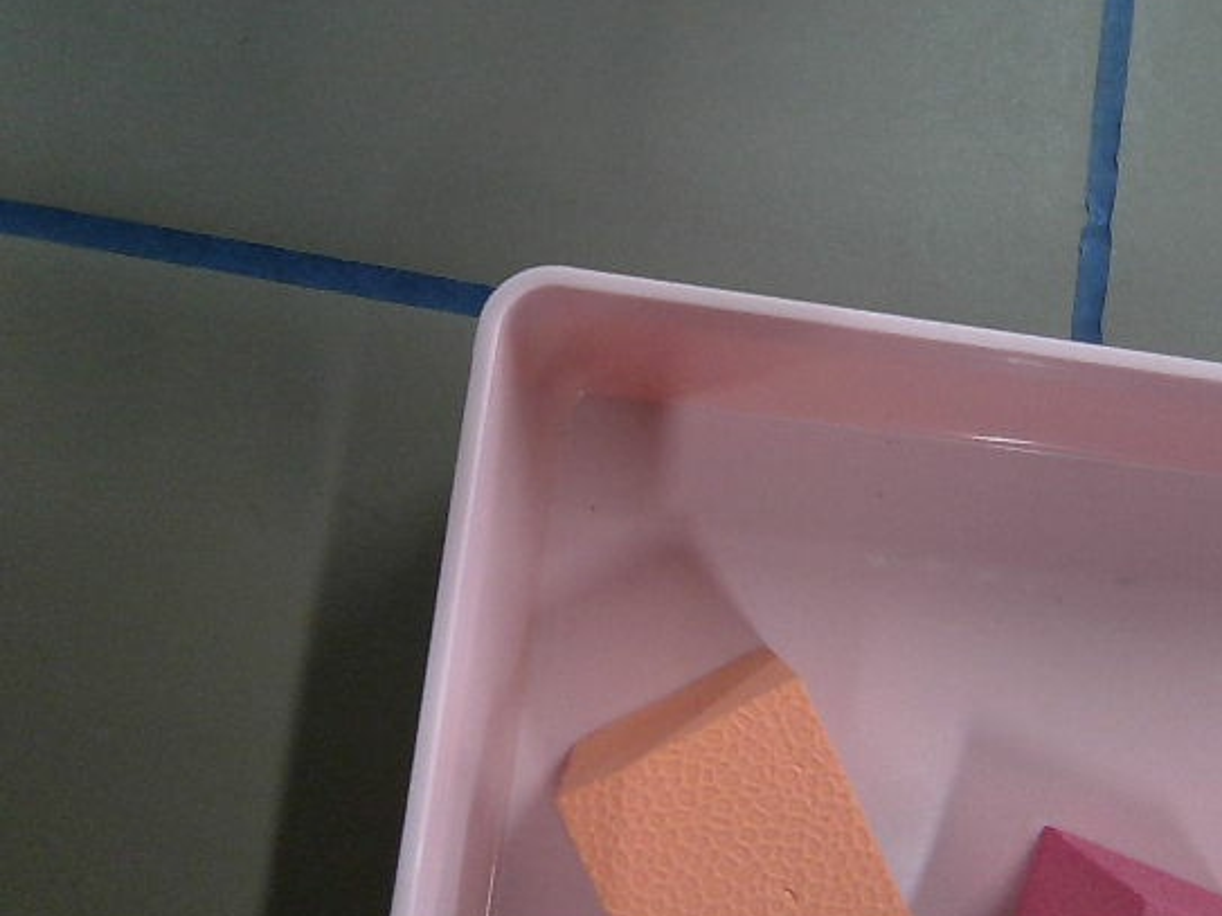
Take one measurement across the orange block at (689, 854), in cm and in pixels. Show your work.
Real span ≈ 6.3 cm
Edges: (596, 897), (848, 783)
Span in pixels = √((848 - 596)² + (897 - 783)²) = 277 px
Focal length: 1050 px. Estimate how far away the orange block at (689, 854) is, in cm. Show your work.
Depth = focal length · real span / span in pixels = 1050 · 6.3 / 277 = 23.9 cm
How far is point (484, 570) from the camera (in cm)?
22.1
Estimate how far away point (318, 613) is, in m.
0.297
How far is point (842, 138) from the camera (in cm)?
32.8
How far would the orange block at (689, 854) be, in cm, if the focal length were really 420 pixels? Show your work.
Depth = focal length · real span / span in pixels = 420 · 6.3 / 277 = 9.6 cm
